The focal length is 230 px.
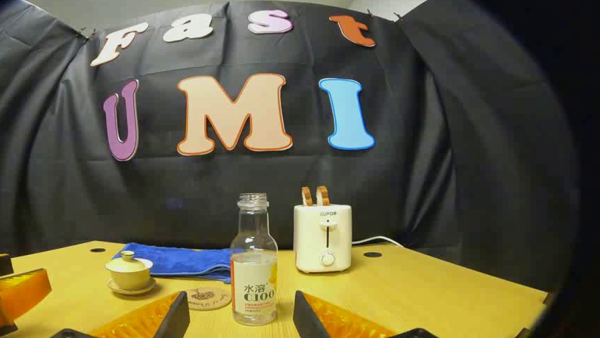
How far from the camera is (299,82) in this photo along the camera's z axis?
0.78 m

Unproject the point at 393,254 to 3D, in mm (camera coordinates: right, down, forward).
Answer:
(314, 286, 628)

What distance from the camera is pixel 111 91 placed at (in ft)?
2.13

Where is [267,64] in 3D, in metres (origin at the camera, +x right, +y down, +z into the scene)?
(-0.098, -0.462, 0.778)

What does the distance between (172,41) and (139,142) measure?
1.856 feet

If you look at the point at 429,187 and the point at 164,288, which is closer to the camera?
the point at 164,288

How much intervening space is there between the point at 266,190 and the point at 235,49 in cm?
65.5

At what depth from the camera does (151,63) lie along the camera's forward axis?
69.7cm

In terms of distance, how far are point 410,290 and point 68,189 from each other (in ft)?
4.01

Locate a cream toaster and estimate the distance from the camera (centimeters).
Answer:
[323, 238], 48.3 centimeters

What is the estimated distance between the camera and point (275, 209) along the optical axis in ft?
2.35

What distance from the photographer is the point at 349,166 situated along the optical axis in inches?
30.03

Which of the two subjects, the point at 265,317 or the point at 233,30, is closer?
the point at 265,317

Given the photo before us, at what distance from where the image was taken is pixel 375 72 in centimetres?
85.0

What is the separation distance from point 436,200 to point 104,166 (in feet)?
4.26

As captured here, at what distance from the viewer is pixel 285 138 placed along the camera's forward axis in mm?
737

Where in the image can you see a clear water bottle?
(252, 269)

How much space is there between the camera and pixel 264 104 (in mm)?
741

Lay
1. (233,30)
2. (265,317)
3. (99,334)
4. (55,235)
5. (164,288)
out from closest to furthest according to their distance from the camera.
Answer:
(99,334)
(265,317)
(164,288)
(55,235)
(233,30)
